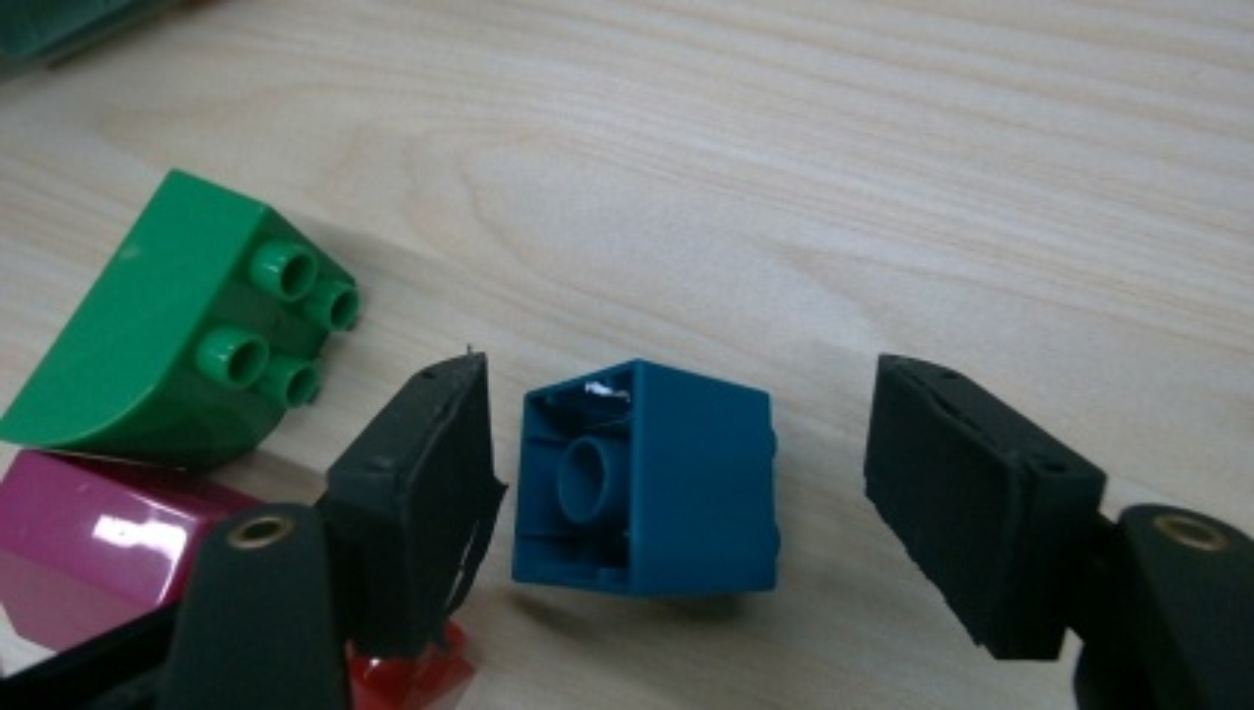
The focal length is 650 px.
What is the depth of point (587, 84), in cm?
14.2
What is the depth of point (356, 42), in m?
0.150
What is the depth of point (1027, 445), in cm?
6.7
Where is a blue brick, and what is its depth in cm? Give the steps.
Pixel: (649, 474)
Edges: (518, 469), (774, 487)
Span in the image = sqrt((774 - 518)^2 + (487 - 469)^2) = 257 px
Real span ≈ 3.6 cm
Depth = focal length * real span / span in the image = 650 * 3.6 / 257 = 9.1 cm
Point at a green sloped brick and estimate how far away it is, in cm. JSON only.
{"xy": [178, 341], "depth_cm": 9.6}
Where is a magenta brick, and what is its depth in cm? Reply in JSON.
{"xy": [90, 539], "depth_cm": 8.8}
